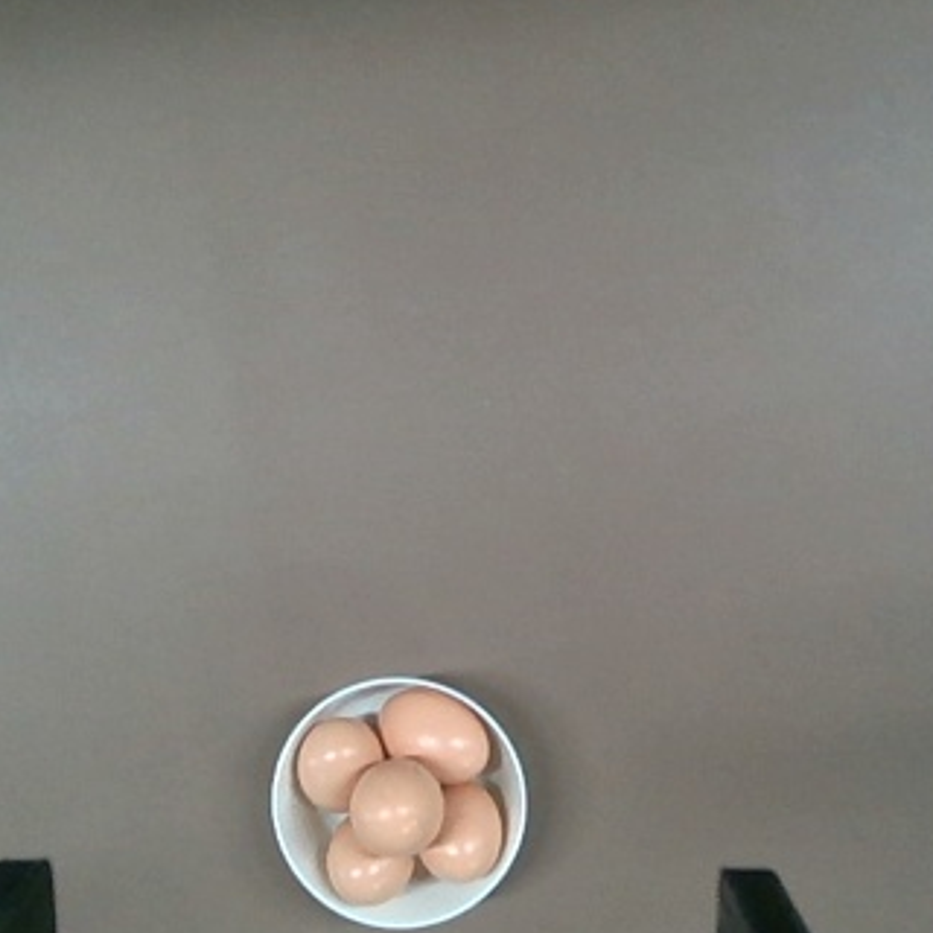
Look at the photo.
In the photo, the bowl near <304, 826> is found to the left of the gripper.
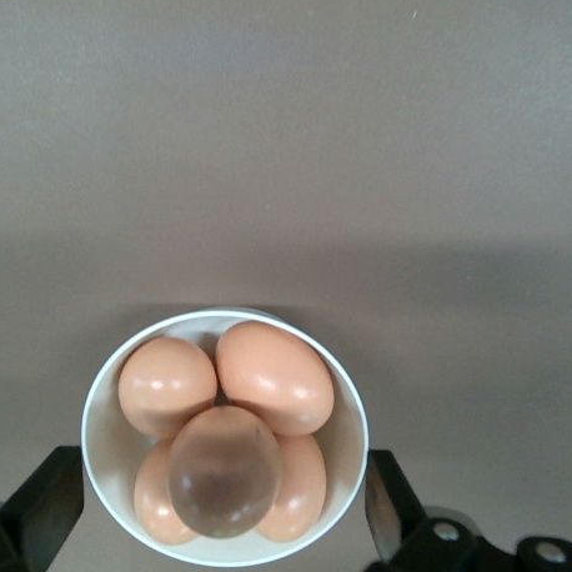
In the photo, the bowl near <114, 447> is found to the left of the gripper.
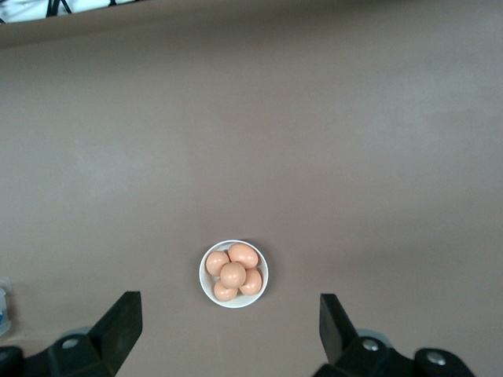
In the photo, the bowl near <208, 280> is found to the left of the gripper.
